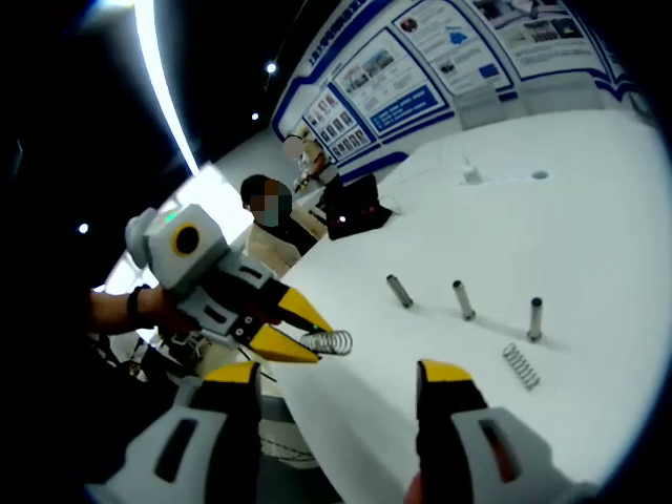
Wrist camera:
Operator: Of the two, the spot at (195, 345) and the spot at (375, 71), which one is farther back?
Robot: Comparing the spot at (375, 71) and the spot at (195, 345), the more distant object is the spot at (195, 345).
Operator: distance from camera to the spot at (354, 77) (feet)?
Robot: From the viewpoint of this photo, the spot at (354, 77) is 6.4 ft away.
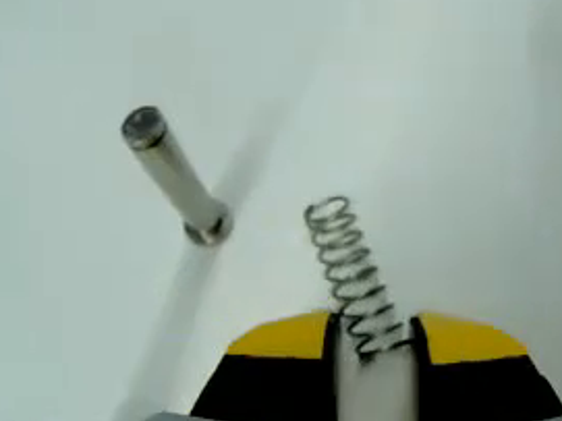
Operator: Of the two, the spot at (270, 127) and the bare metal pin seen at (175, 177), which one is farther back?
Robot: Comparing the bare metal pin seen at (175, 177) and the spot at (270, 127), the more distant object is the spot at (270, 127).
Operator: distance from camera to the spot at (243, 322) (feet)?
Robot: From the viewpoint of this photo, the spot at (243, 322) is 0.4 ft away.
